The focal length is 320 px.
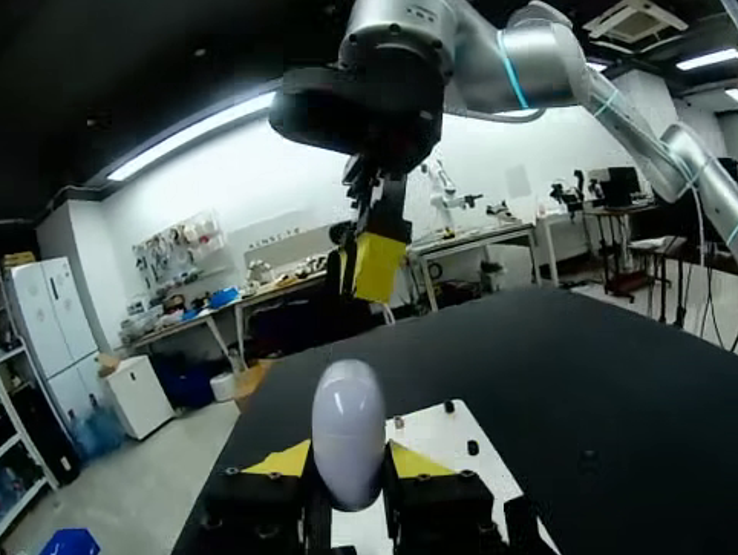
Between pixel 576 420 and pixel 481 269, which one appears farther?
pixel 481 269

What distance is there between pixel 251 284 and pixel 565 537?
10.420ft

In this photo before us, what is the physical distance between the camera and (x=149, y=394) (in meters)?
2.095

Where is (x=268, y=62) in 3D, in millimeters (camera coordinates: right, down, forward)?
(-913, -2116, 2507)

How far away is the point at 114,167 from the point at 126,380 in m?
2.316

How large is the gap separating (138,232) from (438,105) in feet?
12.793

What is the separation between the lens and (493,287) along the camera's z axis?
9.456 feet

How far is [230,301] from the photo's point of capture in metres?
2.719

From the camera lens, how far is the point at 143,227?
300.5 centimetres

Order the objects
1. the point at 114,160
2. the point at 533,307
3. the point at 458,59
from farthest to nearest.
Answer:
the point at 114,160 → the point at 533,307 → the point at 458,59

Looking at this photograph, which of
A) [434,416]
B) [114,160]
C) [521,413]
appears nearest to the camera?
[521,413]

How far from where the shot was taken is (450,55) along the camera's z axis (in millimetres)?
209

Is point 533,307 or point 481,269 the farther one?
point 481,269

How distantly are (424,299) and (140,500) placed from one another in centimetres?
262.4

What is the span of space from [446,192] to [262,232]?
1794mm

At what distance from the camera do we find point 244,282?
3127mm

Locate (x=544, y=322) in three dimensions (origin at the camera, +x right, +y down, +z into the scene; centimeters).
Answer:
(30.8, 7.0, 50.4)

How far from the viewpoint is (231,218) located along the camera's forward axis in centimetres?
306.9

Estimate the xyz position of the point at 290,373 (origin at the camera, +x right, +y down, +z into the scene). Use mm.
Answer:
(-158, 189, 612)

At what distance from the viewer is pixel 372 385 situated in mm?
98

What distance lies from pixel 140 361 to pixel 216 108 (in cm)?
238.9

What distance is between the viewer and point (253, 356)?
2714 millimetres

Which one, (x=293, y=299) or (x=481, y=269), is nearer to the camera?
(x=293, y=299)
